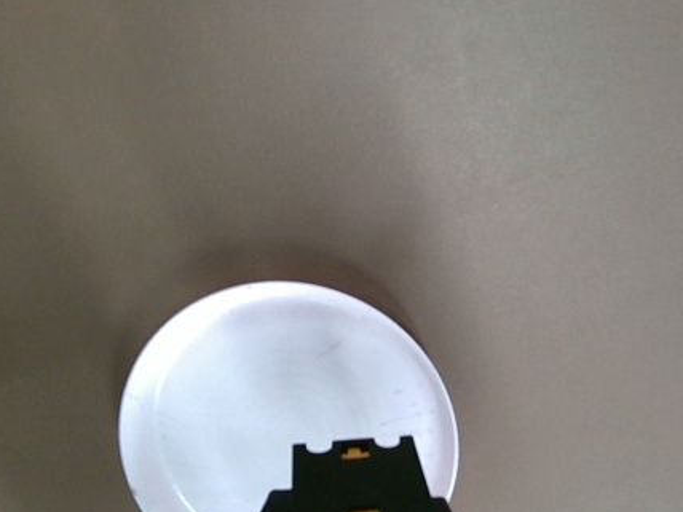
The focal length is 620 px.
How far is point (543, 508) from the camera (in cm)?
35.8
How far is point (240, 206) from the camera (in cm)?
32.8
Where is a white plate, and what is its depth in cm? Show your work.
Location: (262, 367)
Endpoints: (120, 445), (435, 369)
Apparent size = √((435 - 120)² + (445 - 369)²) = 324 px
Actual size ≈ 18.0 cm
Depth = focal length × actual size / apparent size = 620 × 18.0 / 324 = 34.4 cm
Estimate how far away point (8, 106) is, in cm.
32.1
